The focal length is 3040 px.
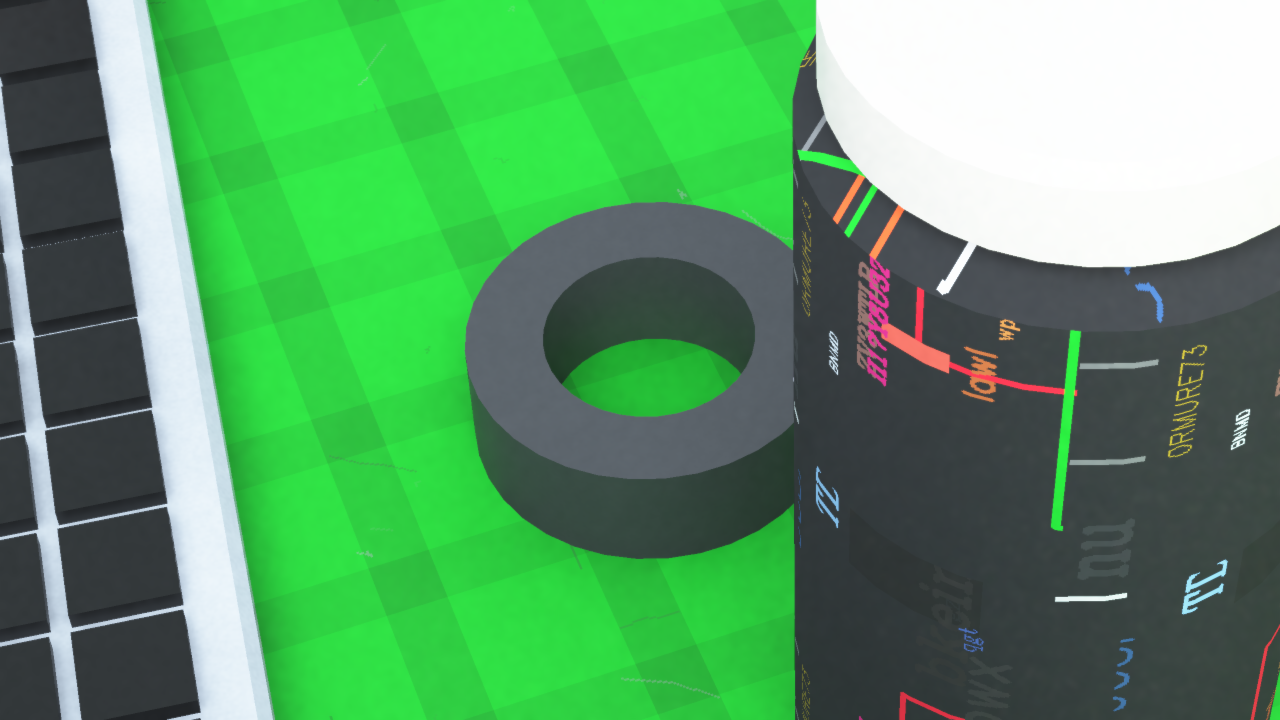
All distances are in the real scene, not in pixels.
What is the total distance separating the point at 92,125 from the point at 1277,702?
0.209 m

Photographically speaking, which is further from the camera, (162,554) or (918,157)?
(162,554)

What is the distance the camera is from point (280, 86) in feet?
1.716

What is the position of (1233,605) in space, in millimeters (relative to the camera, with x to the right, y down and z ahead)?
(70, 29, 356)

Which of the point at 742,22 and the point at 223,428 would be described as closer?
the point at 223,428

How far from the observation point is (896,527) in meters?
0.348

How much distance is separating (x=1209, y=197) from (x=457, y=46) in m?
0.246

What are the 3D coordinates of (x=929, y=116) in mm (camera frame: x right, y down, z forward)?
(29, -24, 304)

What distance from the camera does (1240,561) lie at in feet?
1.146

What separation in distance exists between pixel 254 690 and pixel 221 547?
1.02 inches

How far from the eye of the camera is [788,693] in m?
0.436

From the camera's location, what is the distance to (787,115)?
0.513 m

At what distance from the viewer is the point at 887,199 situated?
31.8cm

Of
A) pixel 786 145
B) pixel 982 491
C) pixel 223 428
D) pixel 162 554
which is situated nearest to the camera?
pixel 982 491

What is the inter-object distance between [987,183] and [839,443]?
0.179 feet

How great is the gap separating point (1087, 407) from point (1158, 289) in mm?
16

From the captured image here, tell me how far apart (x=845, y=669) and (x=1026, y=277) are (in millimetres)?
84

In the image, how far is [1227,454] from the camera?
331mm

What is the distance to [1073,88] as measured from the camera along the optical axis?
1.002ft

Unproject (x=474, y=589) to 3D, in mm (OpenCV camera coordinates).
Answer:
(-25, 34, 451)

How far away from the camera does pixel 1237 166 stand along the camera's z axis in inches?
11.79

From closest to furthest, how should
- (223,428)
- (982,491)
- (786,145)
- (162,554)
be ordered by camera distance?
(982,491)
(162,554)
(223,428)
(786,145)

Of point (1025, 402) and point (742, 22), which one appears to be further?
point (742, 22)
